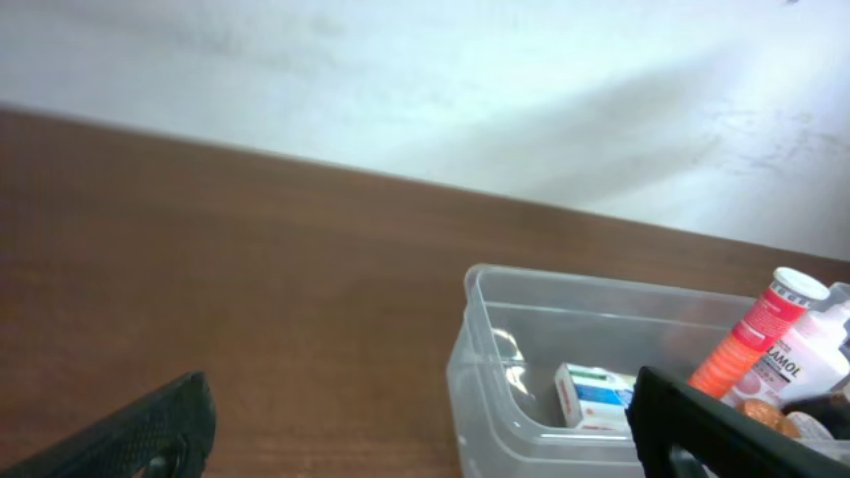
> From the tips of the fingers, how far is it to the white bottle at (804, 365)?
The white bottle at (804, 365) is 15.3 inches away.
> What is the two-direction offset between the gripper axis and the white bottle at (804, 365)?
The gripper should go 11.7 inches to the right and 6.5 inches down.
